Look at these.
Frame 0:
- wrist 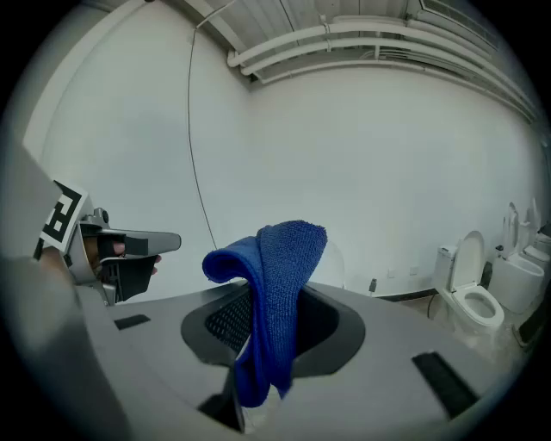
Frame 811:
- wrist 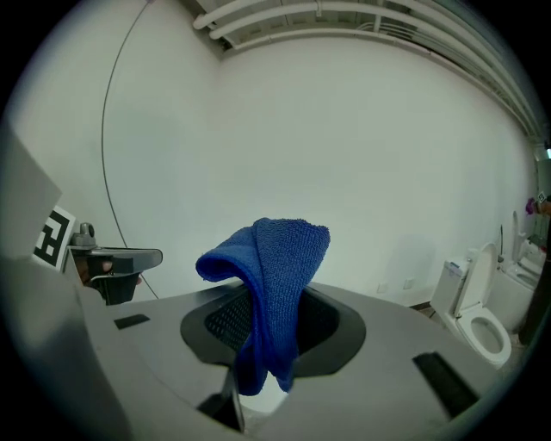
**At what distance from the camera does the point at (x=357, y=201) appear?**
~73.7 centimeters

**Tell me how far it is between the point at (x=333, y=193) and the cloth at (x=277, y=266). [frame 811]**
~79.6 centimeters

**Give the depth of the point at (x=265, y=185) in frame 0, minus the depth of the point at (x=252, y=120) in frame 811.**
52.0 centimeters

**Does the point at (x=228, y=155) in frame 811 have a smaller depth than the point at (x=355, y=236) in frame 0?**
Yes

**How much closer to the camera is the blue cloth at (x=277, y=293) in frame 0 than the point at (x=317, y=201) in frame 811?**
70.9 centimeters

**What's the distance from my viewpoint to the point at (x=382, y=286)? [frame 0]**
~101.7 centimeters

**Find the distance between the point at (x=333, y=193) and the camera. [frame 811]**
~76.3 centimeters

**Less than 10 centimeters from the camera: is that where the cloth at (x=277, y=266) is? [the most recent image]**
Yes

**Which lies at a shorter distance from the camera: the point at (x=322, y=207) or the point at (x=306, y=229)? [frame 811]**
The point at (x=306, y=229)

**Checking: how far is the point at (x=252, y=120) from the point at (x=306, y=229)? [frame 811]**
~101.7 centimeters

